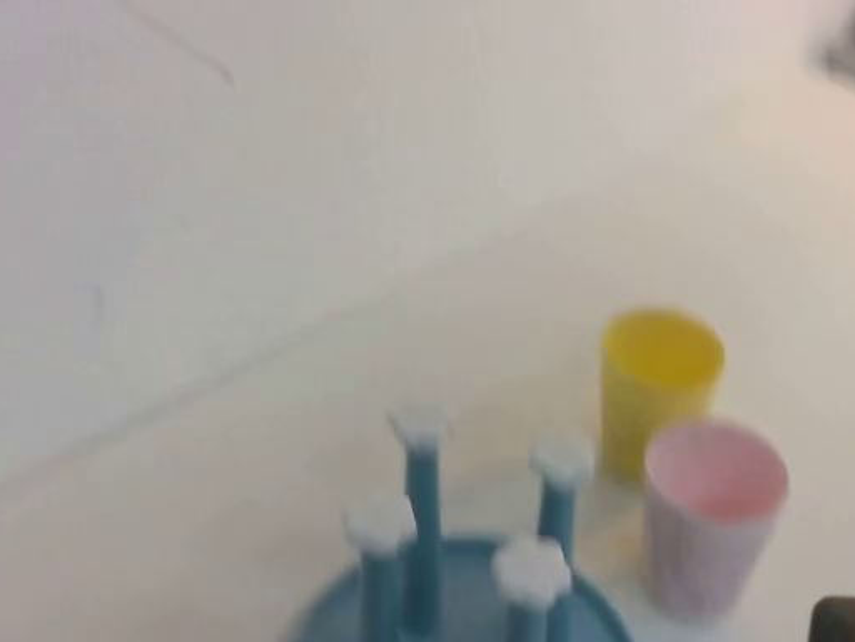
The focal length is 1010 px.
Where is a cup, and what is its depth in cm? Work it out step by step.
Pixel: (713, 475)
Endpoints: (716, 422), (716, 617)
Size in pixels = 617 − 422 = 195 px
Real size ≈ 11.0 cm
Depth = focal length × real size ÷ size in pixels = 1010 × 11.0 ÷ 195 = 57.0 cm
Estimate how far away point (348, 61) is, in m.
0.678
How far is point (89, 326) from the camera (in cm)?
62.9
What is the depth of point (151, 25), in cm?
56.8
